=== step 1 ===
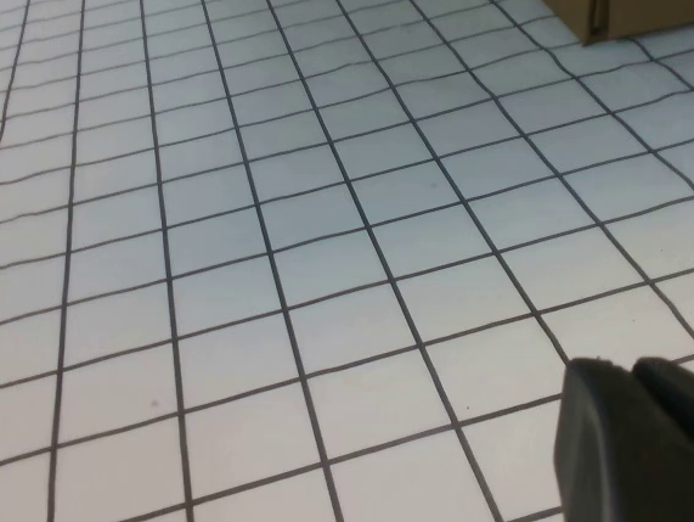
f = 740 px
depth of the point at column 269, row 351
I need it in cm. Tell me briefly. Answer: Somewhere near 30 cm.
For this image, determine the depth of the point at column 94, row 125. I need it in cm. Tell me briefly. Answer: Its depth is about 46 cm.
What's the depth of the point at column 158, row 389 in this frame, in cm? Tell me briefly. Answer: It's roughly 29 cm from the lens.
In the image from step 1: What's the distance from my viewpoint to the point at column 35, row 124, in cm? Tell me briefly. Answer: I'd say 48 cm.
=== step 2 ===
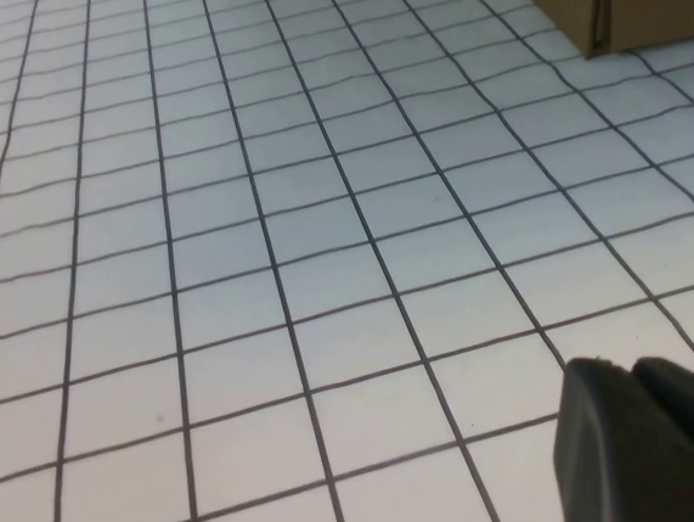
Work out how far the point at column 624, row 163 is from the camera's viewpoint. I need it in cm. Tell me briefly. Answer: 37 cm.
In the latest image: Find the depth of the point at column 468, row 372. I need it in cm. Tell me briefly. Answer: I'd estimate 28 cm.
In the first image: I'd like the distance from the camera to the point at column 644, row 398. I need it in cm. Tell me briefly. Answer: Close to 10 cm.
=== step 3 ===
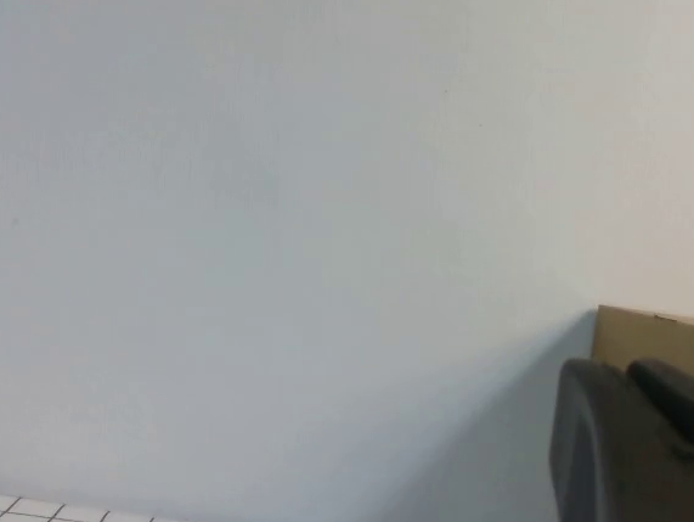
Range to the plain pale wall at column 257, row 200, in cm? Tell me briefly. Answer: Maybe 72 cm.
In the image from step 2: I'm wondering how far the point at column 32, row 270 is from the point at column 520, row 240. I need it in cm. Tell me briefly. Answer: That's roughly 24 cm.
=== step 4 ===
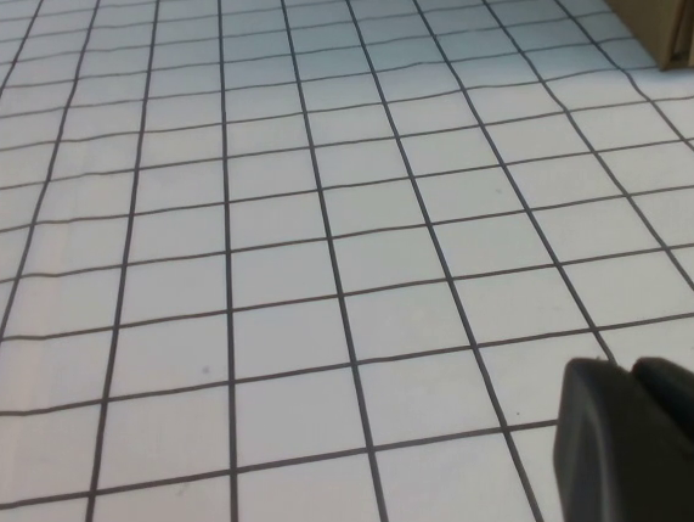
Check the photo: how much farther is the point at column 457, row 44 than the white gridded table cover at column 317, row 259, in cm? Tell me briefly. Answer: Something like 15 cm.
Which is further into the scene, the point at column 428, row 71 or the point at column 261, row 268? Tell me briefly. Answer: Farther: the point at column 428, row 71
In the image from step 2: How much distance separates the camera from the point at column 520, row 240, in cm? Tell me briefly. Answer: Maybe 34 cm.
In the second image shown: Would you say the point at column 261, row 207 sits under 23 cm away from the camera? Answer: no
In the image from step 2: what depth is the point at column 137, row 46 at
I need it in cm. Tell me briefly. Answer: 56 cm from the camera.
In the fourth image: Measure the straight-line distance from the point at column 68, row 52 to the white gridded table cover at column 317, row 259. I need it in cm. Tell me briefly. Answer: Roughly 30 cm in a straight line.
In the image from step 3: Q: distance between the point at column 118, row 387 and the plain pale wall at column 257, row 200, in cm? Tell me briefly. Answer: Close to 24 cm.
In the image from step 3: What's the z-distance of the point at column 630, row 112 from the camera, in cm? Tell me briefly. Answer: Looks like 69 cm.
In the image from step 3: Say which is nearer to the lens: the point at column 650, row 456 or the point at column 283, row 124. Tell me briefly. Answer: The point at column 650, row 456 is nearer the lens.
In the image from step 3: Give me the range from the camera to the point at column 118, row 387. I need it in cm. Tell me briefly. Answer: I'd say 75 cm.
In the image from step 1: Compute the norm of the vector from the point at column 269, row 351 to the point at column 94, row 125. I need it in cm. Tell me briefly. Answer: My estimate is 24 cm.
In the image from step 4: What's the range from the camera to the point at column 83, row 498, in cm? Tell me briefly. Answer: Roughly 26 cm from the viewpoint.
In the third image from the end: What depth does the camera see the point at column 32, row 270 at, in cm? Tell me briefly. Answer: It's roughly 37 cm from the lens.
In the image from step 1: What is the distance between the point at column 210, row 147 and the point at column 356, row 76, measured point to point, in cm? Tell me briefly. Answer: The distance is about 10 cm.
